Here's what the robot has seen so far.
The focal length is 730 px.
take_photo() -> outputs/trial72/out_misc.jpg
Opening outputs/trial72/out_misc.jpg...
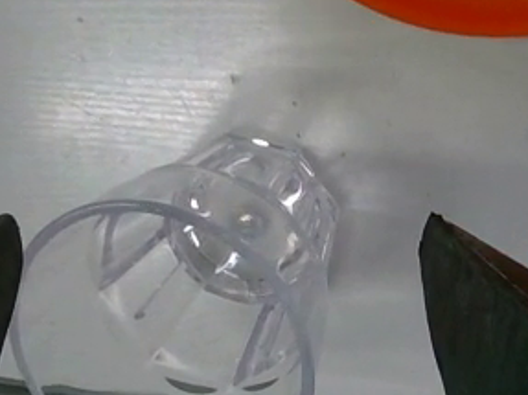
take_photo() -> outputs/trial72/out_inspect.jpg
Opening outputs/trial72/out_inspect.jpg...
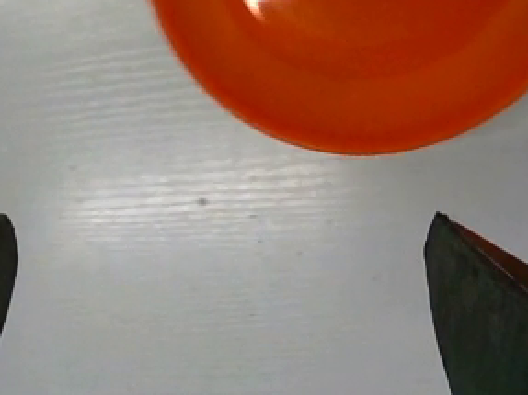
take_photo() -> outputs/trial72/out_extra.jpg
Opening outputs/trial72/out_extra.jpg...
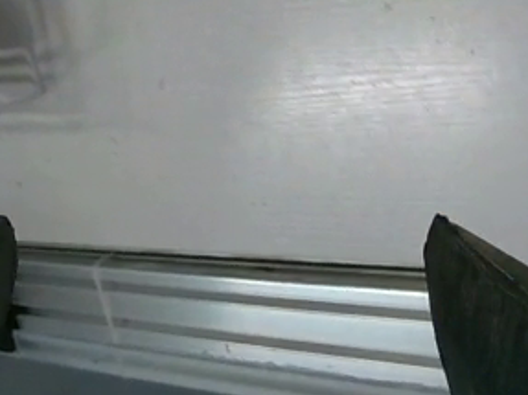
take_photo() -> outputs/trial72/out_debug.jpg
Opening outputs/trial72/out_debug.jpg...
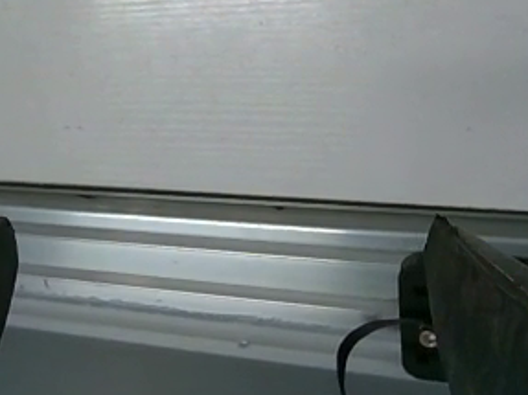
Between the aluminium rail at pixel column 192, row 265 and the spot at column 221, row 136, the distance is 8.1 cm.
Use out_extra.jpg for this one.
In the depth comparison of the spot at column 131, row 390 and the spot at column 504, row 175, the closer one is the spot at column 504, row 175.
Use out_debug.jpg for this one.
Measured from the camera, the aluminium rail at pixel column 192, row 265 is 38.3 cm away.
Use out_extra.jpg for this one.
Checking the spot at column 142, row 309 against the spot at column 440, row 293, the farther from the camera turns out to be the spot at column 142, row 309.
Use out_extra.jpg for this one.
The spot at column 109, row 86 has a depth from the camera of 44.5 cm.
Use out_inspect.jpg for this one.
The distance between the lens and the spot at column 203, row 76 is 25.2 cm.
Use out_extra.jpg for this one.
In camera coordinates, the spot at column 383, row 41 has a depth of 35.0 cm.
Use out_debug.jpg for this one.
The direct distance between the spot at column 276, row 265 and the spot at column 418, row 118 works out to 10.9 cm.
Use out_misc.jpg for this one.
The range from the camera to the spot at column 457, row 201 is 24.3 cm.
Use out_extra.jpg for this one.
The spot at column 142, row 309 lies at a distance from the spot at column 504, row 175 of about 27.0 cm.
